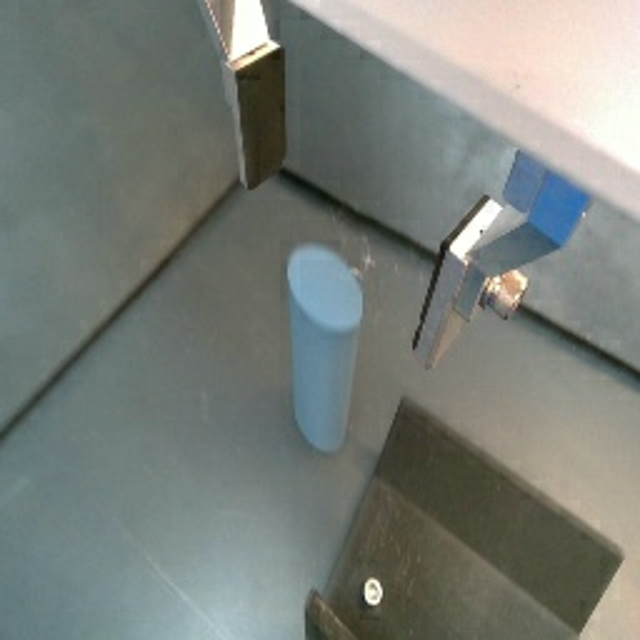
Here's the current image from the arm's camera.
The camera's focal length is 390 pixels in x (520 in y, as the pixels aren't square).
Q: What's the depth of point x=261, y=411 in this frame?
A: 0.265 metres.
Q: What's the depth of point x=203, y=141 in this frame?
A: 0.344 metres.
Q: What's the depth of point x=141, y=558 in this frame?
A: 0.223 metres.
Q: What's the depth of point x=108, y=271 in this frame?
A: 0.294 metres.
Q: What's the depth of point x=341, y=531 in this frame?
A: 0.230 metres.
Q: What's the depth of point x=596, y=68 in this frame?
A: 0.062 metres.
